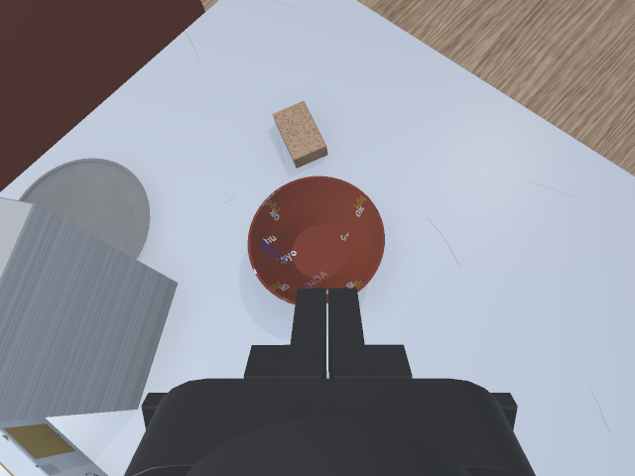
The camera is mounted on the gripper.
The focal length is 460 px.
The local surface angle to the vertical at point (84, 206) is 90 deg.
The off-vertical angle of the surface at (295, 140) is 90 deg.
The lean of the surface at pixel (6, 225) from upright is 90 deg.
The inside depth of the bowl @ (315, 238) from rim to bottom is 4 centimeters.
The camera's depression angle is 71 deg.
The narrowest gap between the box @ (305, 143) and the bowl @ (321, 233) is 4 centimeters.
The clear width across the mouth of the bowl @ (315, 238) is 11 centimeters.
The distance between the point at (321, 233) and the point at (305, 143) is 9 centimeters.
